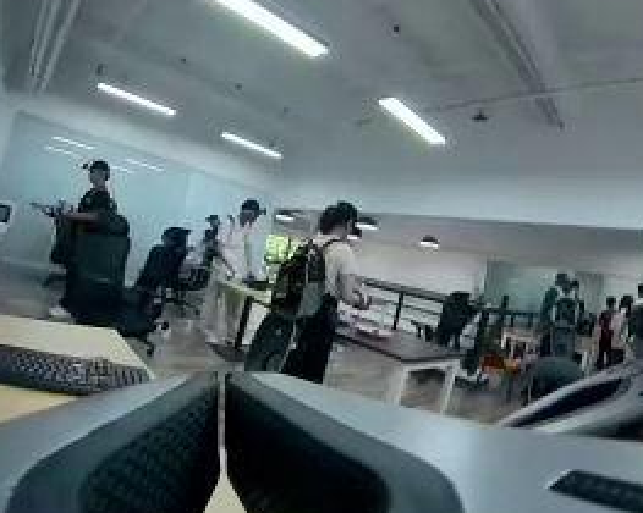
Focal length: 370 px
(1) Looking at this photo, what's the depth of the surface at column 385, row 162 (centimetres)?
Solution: Approx. 551.7 cm.
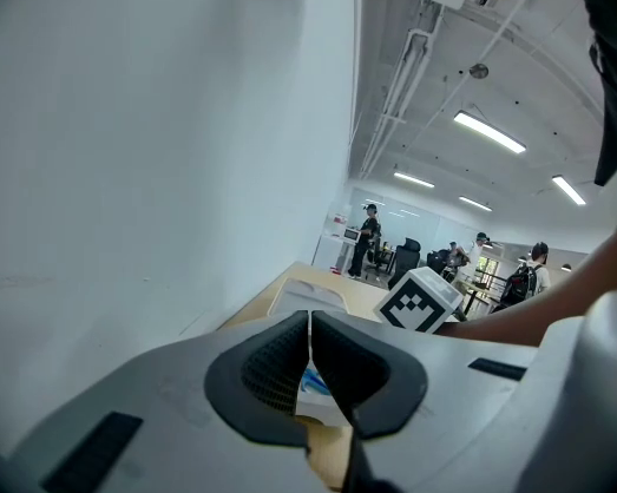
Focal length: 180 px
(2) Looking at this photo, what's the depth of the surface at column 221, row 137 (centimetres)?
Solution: Approx. 20.8 cm.
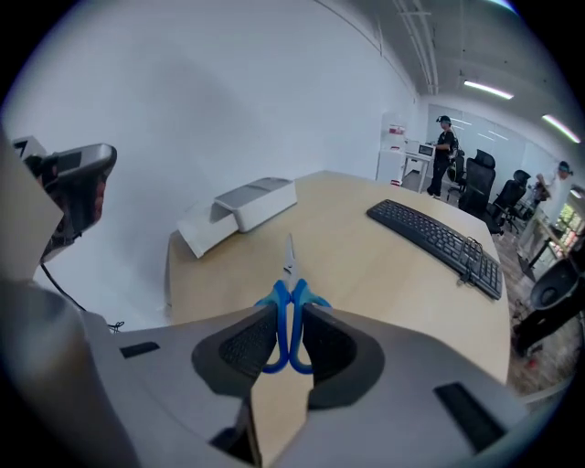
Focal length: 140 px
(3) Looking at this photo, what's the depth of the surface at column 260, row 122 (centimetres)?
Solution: Approx. 52.4 cm.
